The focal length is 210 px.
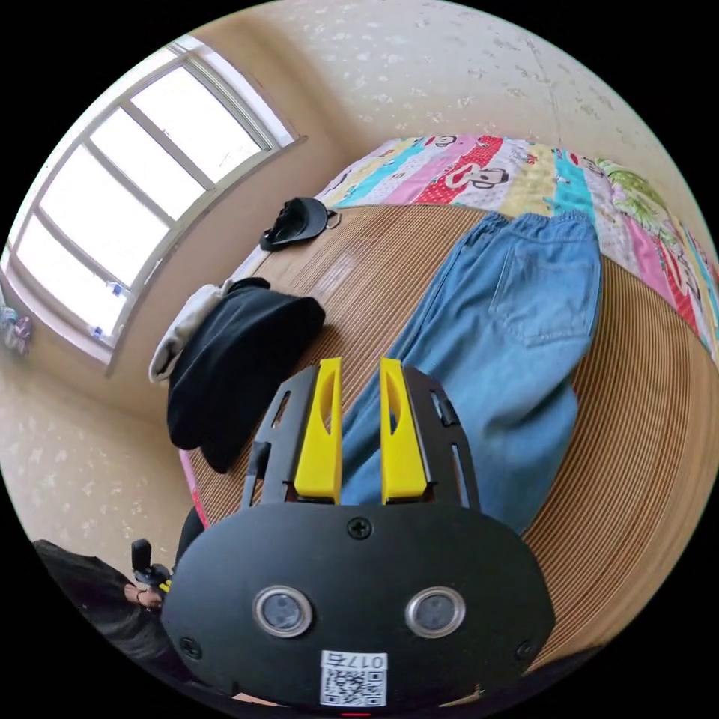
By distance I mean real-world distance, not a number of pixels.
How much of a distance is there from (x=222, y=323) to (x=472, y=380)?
16.27 inches

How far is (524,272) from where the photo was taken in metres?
0.238

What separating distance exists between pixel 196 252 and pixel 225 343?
1207 millimetres

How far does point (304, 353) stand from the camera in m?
0.376

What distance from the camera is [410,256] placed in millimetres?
372

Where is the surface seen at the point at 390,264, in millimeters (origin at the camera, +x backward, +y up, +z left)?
(-386, 205, -58)

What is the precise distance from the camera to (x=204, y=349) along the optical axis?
0.295 metres

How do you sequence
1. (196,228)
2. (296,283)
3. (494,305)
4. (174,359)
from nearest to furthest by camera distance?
(494,305) → (174,359) → (296,283) → (196,228)

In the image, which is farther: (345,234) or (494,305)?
(345,234)

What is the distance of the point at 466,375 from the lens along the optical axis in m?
0.239

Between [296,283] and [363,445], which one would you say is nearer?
[363,445]

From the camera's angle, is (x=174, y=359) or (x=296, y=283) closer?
(x=174, y=359)

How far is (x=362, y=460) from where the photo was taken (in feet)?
0.854

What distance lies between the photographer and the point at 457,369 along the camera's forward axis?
249mm

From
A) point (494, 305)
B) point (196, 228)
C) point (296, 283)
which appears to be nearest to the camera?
point (494, 305)

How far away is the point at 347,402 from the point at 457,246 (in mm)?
330

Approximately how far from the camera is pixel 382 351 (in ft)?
1.029

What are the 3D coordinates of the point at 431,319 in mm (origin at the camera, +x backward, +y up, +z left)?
(-291, 70, -103)

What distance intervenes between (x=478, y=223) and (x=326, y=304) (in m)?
0.347

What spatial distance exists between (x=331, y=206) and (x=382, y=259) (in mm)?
497

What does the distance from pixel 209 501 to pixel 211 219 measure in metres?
1.426

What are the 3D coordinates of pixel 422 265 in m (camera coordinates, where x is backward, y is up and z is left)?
(-0.349, 0.187, -0.113)

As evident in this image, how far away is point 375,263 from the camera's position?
404 millimetres
